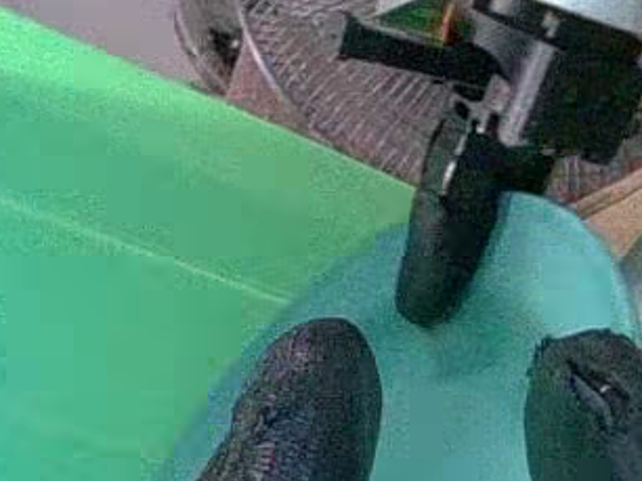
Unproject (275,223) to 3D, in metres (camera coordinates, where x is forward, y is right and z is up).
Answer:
(0.401, -0.021, 0.007)

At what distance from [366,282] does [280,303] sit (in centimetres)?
9.7

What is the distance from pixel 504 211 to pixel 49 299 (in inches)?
8.23

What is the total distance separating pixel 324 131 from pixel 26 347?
0.33m

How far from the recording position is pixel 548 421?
0.283 feet

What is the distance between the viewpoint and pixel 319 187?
415 millimetres

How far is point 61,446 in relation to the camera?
337 millimetres

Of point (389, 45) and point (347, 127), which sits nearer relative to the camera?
point (389, 45)

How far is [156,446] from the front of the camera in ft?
1.14

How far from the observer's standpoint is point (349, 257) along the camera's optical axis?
0.31 metres

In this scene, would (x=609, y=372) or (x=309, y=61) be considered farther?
(x=309, y=61)

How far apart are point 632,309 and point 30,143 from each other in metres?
0.29

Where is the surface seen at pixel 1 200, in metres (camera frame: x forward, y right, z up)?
(0.369, -0.134, 0.016)

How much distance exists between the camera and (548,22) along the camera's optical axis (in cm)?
20.7

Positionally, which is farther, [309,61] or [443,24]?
[309,61]

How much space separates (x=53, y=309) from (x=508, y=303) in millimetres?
208

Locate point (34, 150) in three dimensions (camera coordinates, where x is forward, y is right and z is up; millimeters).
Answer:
(382, -124, 39)

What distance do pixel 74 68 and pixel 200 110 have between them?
5.9 cm

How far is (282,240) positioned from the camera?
15.68 inches

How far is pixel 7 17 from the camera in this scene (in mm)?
403

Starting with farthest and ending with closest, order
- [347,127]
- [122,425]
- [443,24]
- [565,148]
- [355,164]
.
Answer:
[347,127]
[355,164]
[122,425]
[443,24]
[565,148]

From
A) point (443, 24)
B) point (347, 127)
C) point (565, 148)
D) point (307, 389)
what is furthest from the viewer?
point (347, 127)

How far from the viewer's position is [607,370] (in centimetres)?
7.9
